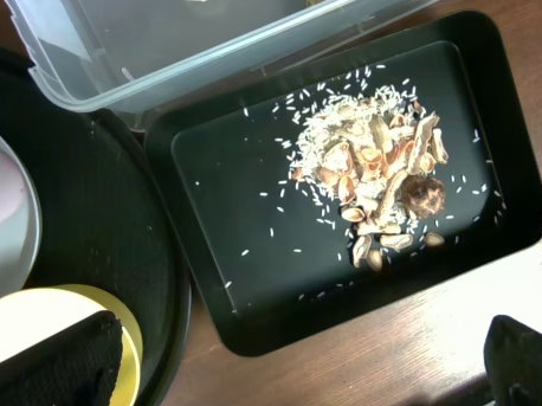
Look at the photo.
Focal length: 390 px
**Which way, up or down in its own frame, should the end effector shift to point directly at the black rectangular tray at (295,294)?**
Down

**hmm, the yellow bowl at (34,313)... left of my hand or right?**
Left

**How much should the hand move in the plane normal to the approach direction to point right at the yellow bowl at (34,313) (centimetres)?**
18.0 cm left, 10.9 cm down

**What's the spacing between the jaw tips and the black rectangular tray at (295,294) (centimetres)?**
Roughly 23.1 cm

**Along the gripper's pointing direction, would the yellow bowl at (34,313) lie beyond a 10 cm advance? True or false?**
True

